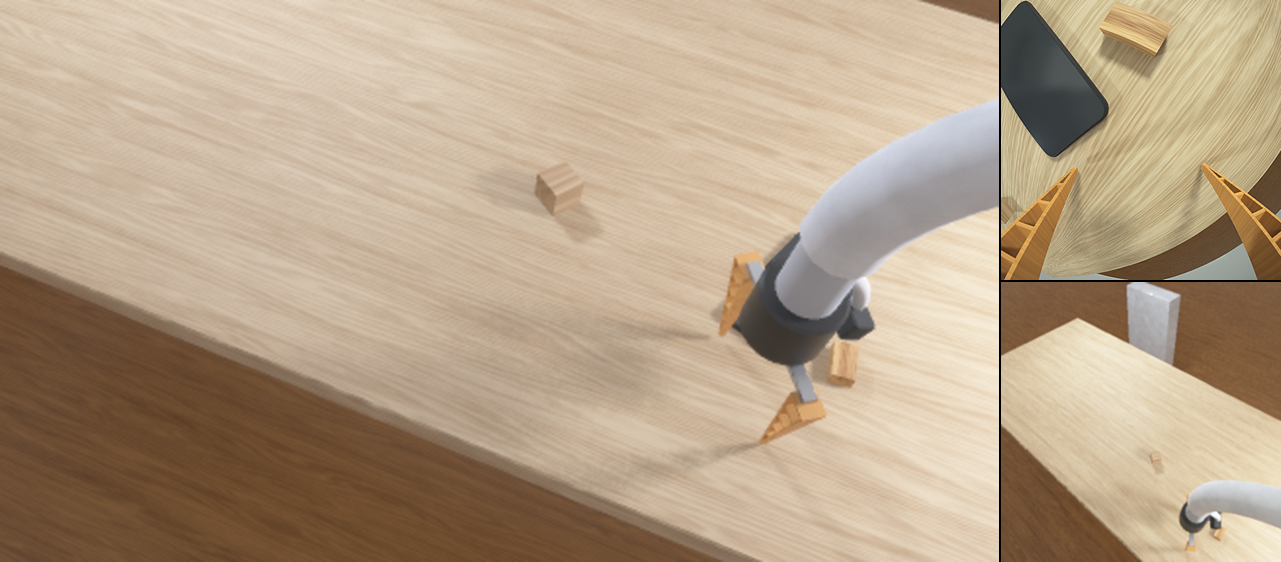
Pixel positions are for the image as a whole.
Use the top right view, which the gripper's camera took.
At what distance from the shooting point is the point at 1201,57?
0.083m

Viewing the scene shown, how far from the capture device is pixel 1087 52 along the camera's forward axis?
0.259ft

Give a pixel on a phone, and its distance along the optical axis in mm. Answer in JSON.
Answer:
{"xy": [1044, 81], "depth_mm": 77}

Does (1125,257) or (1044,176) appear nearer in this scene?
(1044,176)

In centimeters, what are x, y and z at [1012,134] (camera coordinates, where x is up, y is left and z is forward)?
(0.6, 13.2, 9.8)

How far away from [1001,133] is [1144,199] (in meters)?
0.177

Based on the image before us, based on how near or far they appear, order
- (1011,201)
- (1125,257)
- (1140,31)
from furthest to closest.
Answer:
(1125,257)
(1011,201)
(1140,31)

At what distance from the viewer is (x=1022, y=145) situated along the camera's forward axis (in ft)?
0.339

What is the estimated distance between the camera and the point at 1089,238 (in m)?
0.166

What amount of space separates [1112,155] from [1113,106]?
3.9 cm

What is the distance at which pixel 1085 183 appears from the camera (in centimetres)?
12.1

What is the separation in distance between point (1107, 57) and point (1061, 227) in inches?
8.99

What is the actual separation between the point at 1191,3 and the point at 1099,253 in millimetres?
366

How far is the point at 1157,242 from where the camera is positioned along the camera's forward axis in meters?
0.172

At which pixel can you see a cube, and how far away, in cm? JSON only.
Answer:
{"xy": [1001, 210], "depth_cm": 12.4}

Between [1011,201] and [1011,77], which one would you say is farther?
[1011,201]

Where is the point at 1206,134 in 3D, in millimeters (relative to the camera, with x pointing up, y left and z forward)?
(4, -55, 107)

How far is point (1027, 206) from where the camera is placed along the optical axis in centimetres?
14.1

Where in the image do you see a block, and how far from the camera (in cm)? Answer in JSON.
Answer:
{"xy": [1135, 28], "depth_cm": 6.3}

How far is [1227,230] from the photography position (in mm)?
1774
